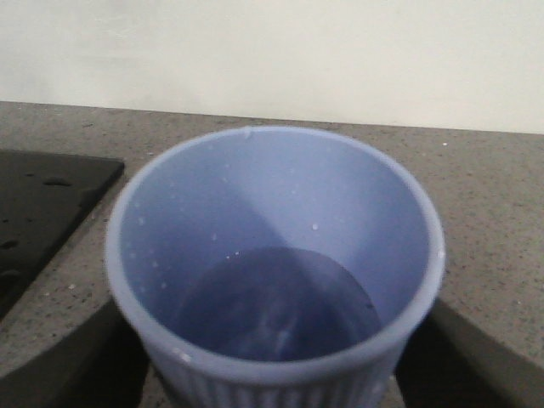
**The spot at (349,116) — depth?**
Its depth is about 14.8 inches.

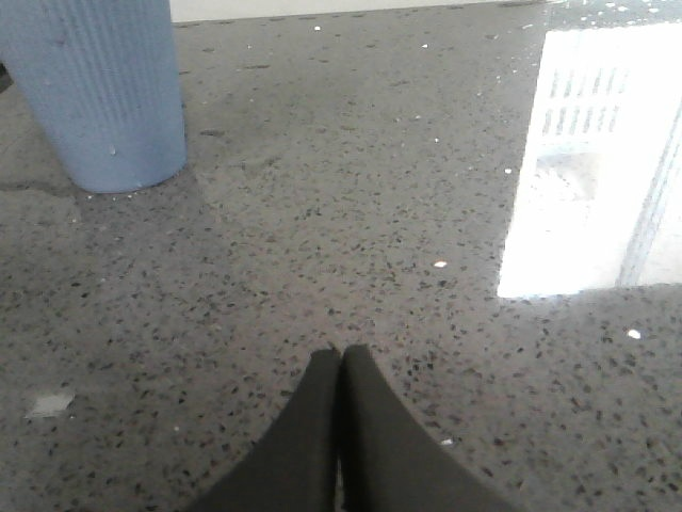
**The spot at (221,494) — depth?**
Its depth is about 2.5 inches.

